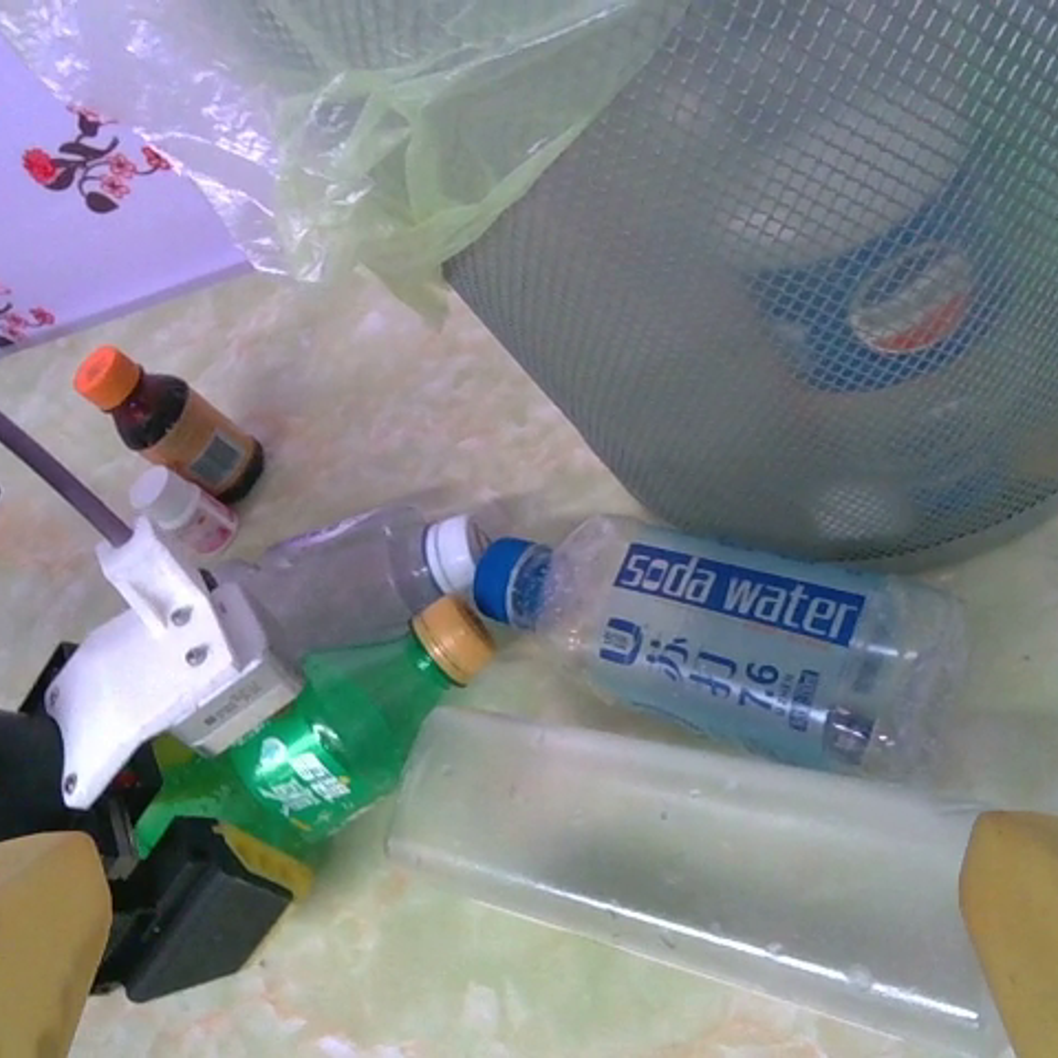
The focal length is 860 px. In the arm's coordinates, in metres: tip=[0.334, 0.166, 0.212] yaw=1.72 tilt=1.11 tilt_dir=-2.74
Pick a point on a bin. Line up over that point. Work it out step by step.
Bin: at (686, 221)
Where the gripper would land: (816, 1001)
Gap right in the image ≈ 0.027 m, after correcting for the viewing angle (in raw pixels, the point is left of the landing spot)
Gap up in the image ≈ 0.115 m
Image right, in the arm's axes = (cos(yaw), sin(yaw)) = (cos(1.72), sin(1.72)) = (-0.149, 0.989)
Image up, in the arm's axes = (-sin(yaw), cos(yaw)) = (-0.989, -0.149)
Move = gap right * image right + gap up * image up = 0.027 * (-0.149, 0.989) + 0.115 * (-0.989, -0.149) = (-0.118, 0.010) m
Target = tip + move = (0.334, 0.166) + (-0.118, 0.010) = (0.216, 0.176) m
Distance to move = sqrt((-0.118)^2 + 0.010^2) = 0.118 m
Lined up before the move (within 0.02 m)? 0.118 >= 0.02, so no
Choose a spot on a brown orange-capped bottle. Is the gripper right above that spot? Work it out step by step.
Brown orange-capped bottle: at (181, 430)
Where the gripper would land: (816, 1001)
Gap right in the image ≈ -0.255 m
Gap up in the image ≈ 0.271 m
Image right, in the arm's axes = (cos(yaw), sin(yaw)) = (cos(1.72), sin(1.72)) = (-0.149, 0.989)
Image up, in the arm's axes = (-sin(yaw), cos(yaw)) = (-0.989, -0.149)
Move = gap right * image right + gap up * image up = -0.255 * (-0.149, 0.989) + 0.271 * (-0.989, -0.149) = (-0.230, -0.293) m
Target = tip + move = (0.334, 0.166) + (-0.230, -0.293) = (0.104, -0.127) m
Distance to move = sqrt((-0.230)^2 + (-0.293)^2) = 0.372 m
Lined up (within 0.02 m)? 0.372 >= 0.02, so no
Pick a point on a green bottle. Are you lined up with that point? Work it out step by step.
Green bottle: at (322, 761)
Where the gripper would land: (816, 1001)
Gap right in the image ≈ -0.151 m
Gap up in the image ≈ 0.084 m
Image right, in the arm's axes = (cos(yaw), sin(yaw)) = (cos(1.72), sin(1.72)) = (-0.149, 0.989)
Image up, in the arm's axes = (-sin(yaw), cos(yaw)) = (-0.989, -0.149)
Move = gap right * image right + gap up * image up = -0.151 * (-0.149, 0.989) + 0.084 * (-0.989, -0.149) = (-0.061, -0.162) m
Target = tip + move = (0.334, 0.166) + (-0.061, -0.162) = (0.273, 0.004) m
Distance to move = sqrt((-0.061)^2 + (-0.162)^2) = 0.173 m
Lined up (within 0.02 m)? 0.173 >= 0.02, so no
